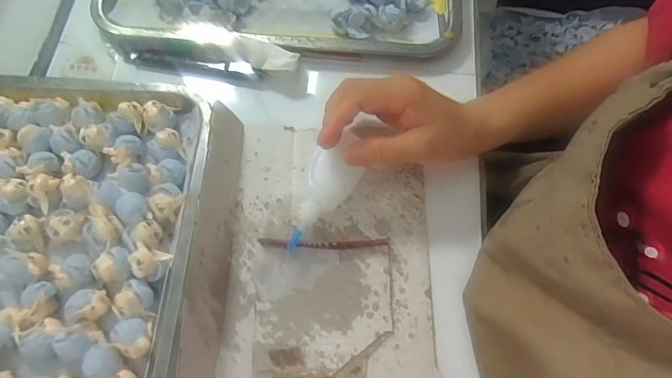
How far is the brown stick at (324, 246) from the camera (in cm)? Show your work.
Opposite edges: (260, 244), (388, 245)
True span ≈ 10.0 cm
Span in the image = sqrt((388 - 260)^2 + (245 - 244)^2) = 128 px
Focal length ≈ 450 px
Distance from the camera = focal length * true span / span in the image = 450 * 10.0 / 128 = 35.2 cm
